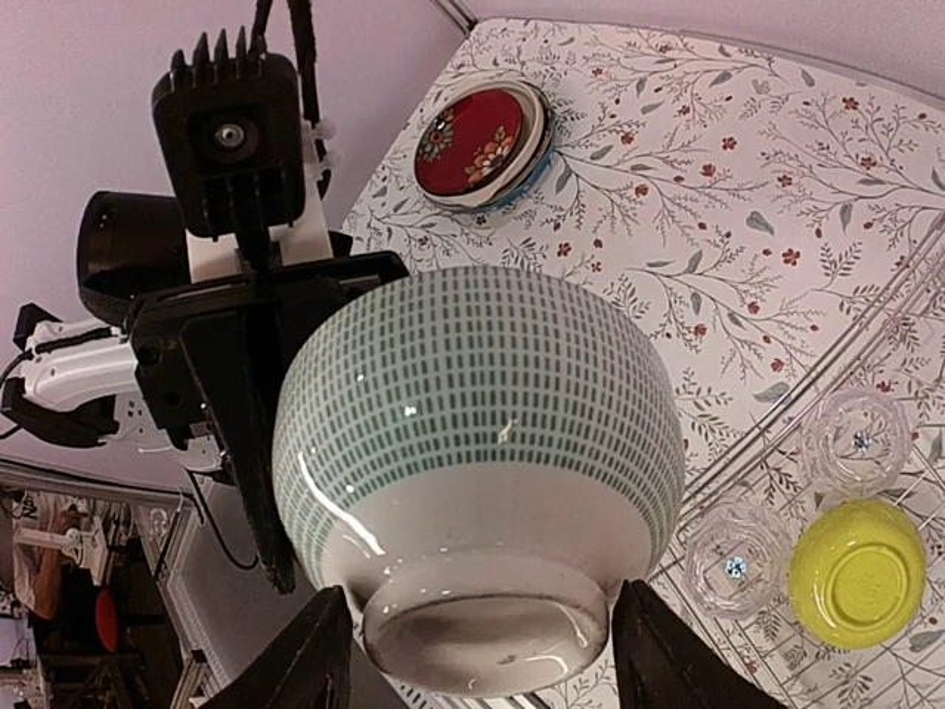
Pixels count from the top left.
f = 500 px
Question: Cropping away the half of the image without the part of the dish rack at column 891, row 350, which half would be kept, left or right?
Answer: right

Question: To slide the lime-green bowl at column 858, row 562 toward the centre of the photo, which side of it should I push, left or right?
Answer: right

